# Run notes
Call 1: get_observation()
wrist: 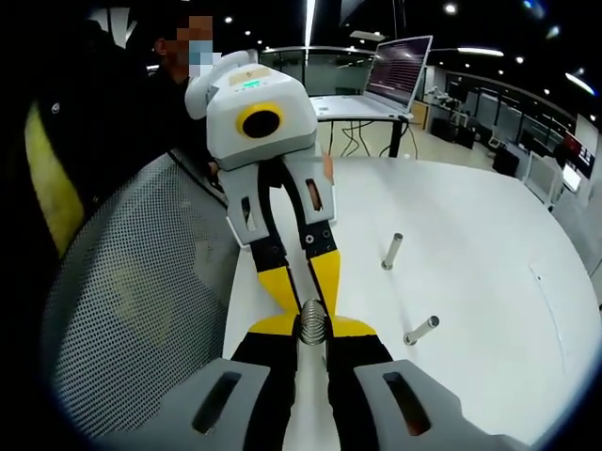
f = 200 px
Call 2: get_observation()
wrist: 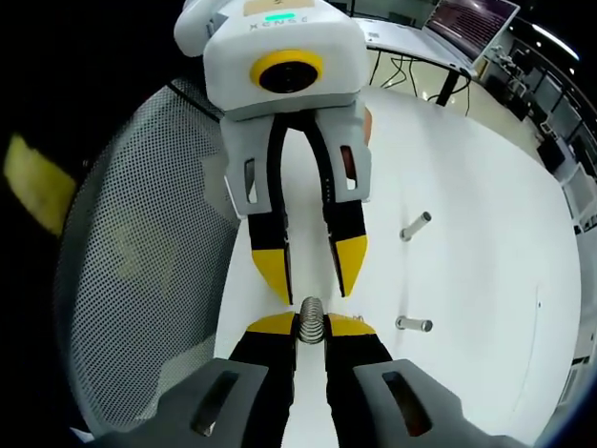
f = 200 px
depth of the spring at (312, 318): 11.0 cm
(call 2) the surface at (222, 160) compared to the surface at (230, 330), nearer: the surface at (230, 330)
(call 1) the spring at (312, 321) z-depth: 11.2 cm
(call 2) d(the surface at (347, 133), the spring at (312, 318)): 11.2 cm
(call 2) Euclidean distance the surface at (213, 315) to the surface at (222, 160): 20.4 cm
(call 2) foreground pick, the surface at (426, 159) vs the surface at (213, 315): the surface at (213, 315)
